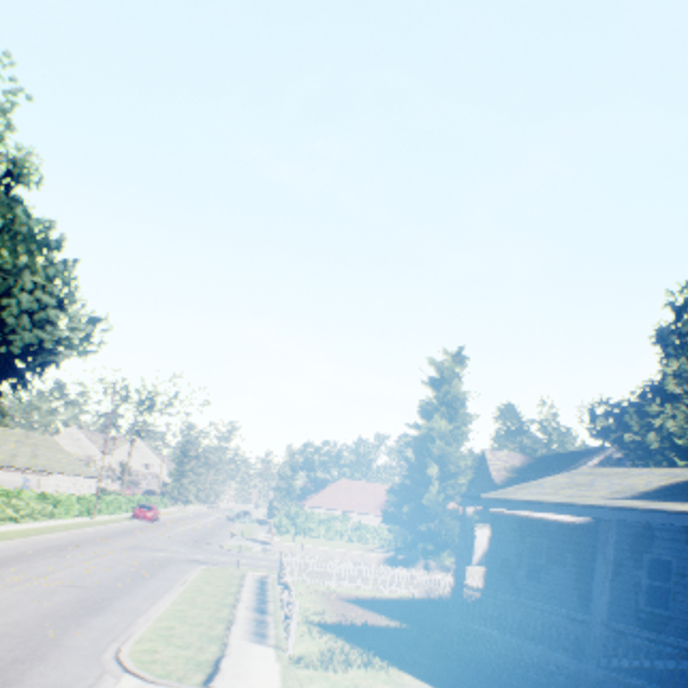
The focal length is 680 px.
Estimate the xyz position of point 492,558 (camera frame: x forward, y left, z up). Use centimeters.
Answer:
(2406, -552, -806)

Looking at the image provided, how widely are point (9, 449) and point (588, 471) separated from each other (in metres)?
71.2

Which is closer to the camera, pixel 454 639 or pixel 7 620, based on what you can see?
pixel 7 620

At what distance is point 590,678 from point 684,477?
11.2 meters

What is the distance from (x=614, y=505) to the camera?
13.8m

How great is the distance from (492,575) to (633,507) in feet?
39.0

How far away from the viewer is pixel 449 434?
46.7 metres

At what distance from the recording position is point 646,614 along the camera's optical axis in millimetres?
17743

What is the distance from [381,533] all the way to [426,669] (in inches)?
2455

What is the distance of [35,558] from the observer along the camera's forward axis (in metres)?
26.9

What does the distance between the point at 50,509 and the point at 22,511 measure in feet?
19.7

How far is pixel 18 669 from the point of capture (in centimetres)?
1150

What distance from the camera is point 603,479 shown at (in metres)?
24.2

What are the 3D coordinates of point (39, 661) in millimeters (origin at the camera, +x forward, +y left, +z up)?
(12191, 5711, -6013)

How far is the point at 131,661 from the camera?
41.5 feet

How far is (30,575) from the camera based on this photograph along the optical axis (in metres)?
22.4

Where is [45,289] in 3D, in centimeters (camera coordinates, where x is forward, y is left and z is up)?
(3275, 1352, 207)

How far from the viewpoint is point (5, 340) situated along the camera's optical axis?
33967 millimetres

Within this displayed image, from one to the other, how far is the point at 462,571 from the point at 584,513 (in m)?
4.73
